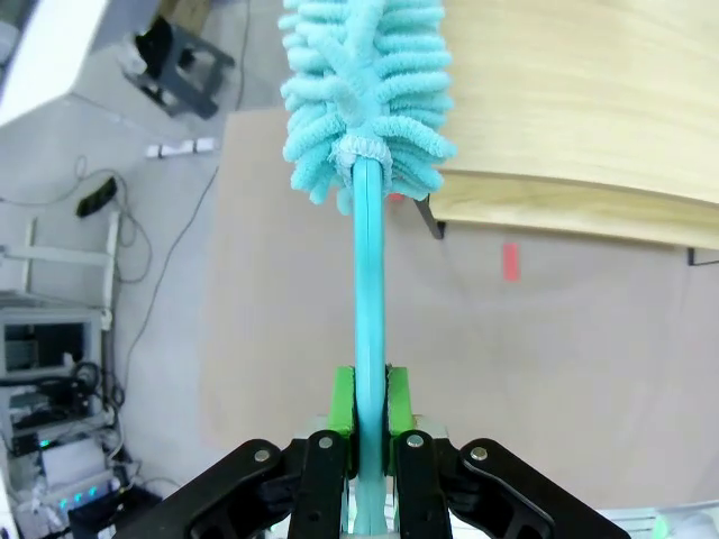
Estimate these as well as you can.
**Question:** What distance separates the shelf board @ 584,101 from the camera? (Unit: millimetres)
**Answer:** 215 mm or so.

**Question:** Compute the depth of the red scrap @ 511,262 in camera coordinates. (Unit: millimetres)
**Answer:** 550 mm.

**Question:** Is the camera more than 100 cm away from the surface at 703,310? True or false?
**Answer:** False.

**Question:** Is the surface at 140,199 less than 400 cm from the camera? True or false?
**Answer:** True.

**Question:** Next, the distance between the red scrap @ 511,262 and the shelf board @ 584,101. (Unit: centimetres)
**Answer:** About 35.3 cm.

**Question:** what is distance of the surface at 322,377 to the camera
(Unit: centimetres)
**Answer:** I'd say 61.4 cm.

